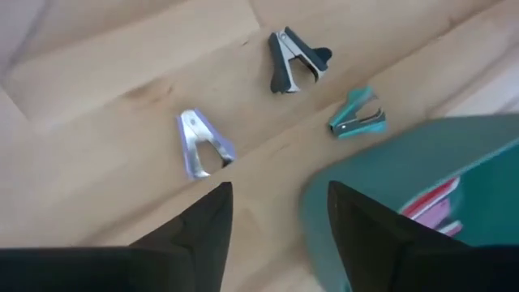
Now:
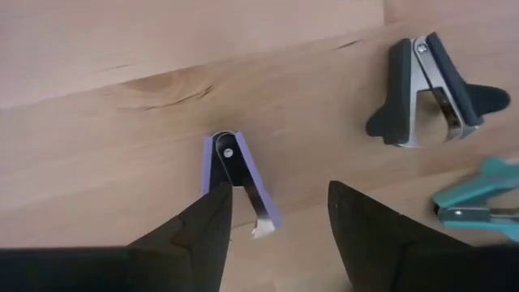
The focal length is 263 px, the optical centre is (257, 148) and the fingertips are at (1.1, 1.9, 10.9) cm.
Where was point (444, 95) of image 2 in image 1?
[304, 58]
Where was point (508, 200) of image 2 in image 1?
[366, 110]
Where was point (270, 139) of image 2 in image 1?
[216, 109]
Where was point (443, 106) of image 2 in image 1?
[306, 64]
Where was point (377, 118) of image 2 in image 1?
[274, 81]
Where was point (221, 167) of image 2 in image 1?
[191, 131]
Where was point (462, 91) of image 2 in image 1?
[312, 53]
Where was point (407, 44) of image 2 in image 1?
[274, 35]
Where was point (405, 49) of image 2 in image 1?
[275, 39]
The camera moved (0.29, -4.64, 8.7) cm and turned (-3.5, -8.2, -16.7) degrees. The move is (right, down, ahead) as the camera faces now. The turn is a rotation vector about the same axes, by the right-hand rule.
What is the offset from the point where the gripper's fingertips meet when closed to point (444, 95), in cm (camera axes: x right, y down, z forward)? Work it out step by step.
In image 1: (304, 58)
Lens distortion: small
With the camera's turn undone = (304, 58) rotated by (3.5, 8.2, 16.7) degrees = (374, 60)
Disparity in x = 374 − 444 = -70 px
Pixels from centre = 374 − 257 = 117 px
Depth = (focal length × move right − pixels from centre × move ahead) / disparity = (263 × 0.29 − 117 × 8.7) / (-70) = (76.27 − 1017.9) / (-70) = -941.63 / (-70) = 13.5 cm
Right of the camera = (x − centre x) × depth / focal length = (444 − 257) × 13.5 / 263 = 9.6 cm
Down from the camera = (y − centre y) × depth / focal length = (95 − 148) × 13.5 / 263 = -2.7 cm
From the fingertips = (right, down, depth) − fingertips = (9.6, -2.7, 13.5) − (1.1, 1.9, 10.9) = (8.5, -4.6, 2.6) cm
If I closed now, would that point be between the fingertips? no
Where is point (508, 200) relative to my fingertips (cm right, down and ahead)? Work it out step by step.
In image 1: (366, 110)
Lens distortion: small
With the camera's turn undone = (366, 110) rotated by (3.5, 8.2, 16.7) degrees = (423, 132)
Disparity in x = 423 − 508 = -85 px
Pixels from centre = 423 − 257 = 166 px
Depth = (focal length × move right − pixels from centre × move ahead) / disparity = (263 × 0.29 − 166 × 8.7) / (-85) = (76.27 − 1444.2) / (-85) = -1367.93 / (-85) = 16.1 cm
Right of the camera ≈ 15.6 cm
Down from the camera ≈ 3.2 cm
From the fingertips = (right, down, depth) − fingertips = (15.6, 3.2, 16.1) − (1.1, 1.9, 10.9) = (14.5, 1.3, 5.2) cm
If I closed now, would that point be between the fingertips? no
